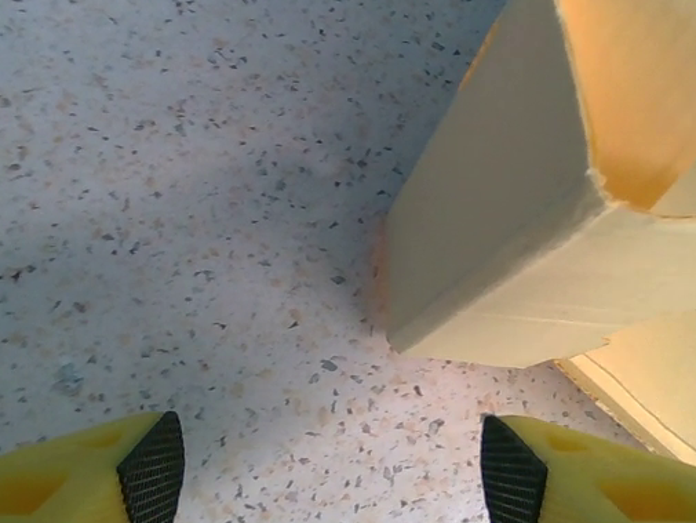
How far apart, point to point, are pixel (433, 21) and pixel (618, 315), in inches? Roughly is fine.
Estimated: 5 in.
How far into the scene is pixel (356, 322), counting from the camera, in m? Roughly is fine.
0.17 m.
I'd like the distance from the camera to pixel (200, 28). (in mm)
The camera is 174 mm from pixel (200, 28).
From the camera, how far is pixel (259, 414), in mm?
Pixel (259, 414) sits about 154 mm away.
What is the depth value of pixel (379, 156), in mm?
183 mm, roughly.
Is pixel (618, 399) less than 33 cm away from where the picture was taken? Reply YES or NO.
YES
